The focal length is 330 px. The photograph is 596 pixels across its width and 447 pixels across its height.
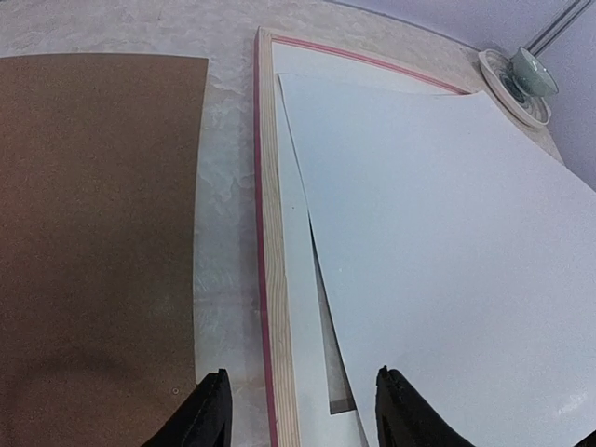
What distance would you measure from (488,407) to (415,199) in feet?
0.711

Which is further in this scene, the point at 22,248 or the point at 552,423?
the point at 552,423

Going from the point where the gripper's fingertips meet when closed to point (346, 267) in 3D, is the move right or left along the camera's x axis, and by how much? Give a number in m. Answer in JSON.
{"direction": "right", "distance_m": 0.037}

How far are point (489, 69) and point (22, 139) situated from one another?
660 millimetres

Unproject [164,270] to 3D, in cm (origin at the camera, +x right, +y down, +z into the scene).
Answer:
(-9.0, 3.1, 20.8)

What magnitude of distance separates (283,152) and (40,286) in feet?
0.717

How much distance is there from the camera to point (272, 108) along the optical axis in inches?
11.09

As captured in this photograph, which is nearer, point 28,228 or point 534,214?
point 28,228

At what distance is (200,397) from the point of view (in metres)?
0.077

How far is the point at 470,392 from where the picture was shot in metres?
0.241

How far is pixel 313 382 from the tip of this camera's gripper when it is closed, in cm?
13.0

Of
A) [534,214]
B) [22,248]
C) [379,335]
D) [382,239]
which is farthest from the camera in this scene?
[534,214]

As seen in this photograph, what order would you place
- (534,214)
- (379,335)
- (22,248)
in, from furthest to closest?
1. (534,214)
2. (379,335)
3. (22,248)

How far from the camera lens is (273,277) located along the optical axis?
0.736ft

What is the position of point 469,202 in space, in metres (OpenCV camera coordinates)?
(0.193, -0.024, 0.337)

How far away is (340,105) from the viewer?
12.78 inches

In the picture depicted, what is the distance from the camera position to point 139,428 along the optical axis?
16.2 cm

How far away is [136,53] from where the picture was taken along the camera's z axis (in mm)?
269

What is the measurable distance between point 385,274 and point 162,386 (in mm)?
190

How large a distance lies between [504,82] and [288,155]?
20.33 inches

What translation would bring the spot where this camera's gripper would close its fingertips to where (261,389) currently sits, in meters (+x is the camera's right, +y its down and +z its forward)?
(-0.027, 0.061, 0.108)

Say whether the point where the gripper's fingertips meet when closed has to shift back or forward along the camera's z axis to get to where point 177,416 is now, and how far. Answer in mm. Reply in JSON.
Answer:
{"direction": "back", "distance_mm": 27}

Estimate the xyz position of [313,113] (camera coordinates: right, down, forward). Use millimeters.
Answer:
(14, -108, 307)

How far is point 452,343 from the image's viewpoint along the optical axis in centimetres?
25.9

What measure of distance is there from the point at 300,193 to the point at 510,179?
0.313 m

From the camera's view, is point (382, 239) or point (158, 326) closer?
point (158, 326)

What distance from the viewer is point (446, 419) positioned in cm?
22.4
